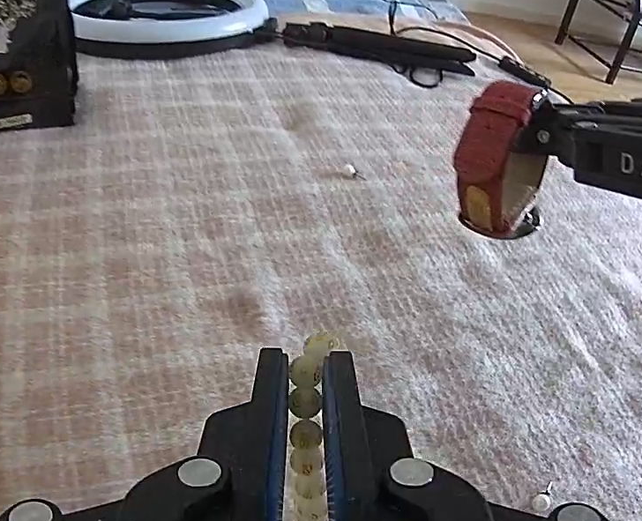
Q1. How far do you reckon the blanket at pixel 159,237 is from pixel 272,473, in cm?
A1. 24.9

Q2. How far does the camera sit from the blanket at pixel 159,237, in cm?
A2. 30.9

Q3. Camera-to-pixel 235,75 range, in cm?
A3. 47.3

Q4. Find the distance between pixel 245,362 and the camera. Measure in cm.
A4. 26.1

Q5. Which one is closer up, pixel 316,458 or pixel 93,189?
A5. pixel 316,458

Q6. Distance of pixel 362,465 from the lens, in cm?
A6. 8.3

